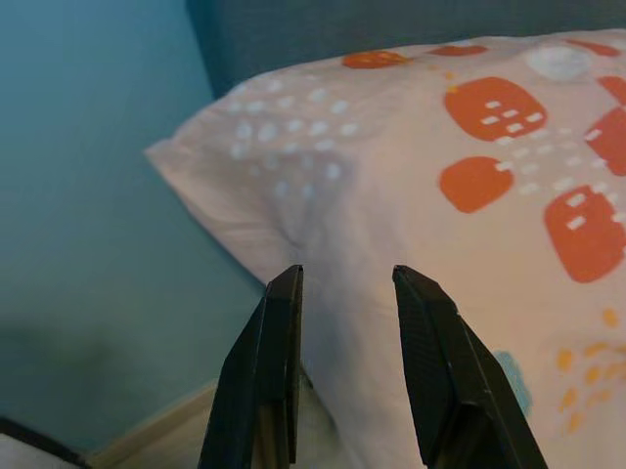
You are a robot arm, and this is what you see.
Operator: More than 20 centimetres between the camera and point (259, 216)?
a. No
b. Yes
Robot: b
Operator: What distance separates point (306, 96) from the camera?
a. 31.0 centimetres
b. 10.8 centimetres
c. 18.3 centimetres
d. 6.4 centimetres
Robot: a
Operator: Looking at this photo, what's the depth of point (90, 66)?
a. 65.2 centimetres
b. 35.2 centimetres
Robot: b
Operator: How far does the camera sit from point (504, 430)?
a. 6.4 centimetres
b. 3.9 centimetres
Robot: a
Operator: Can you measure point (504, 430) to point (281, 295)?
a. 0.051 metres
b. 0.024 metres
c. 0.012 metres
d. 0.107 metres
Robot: a
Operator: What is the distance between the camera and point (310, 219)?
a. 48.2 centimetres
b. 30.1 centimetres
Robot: b
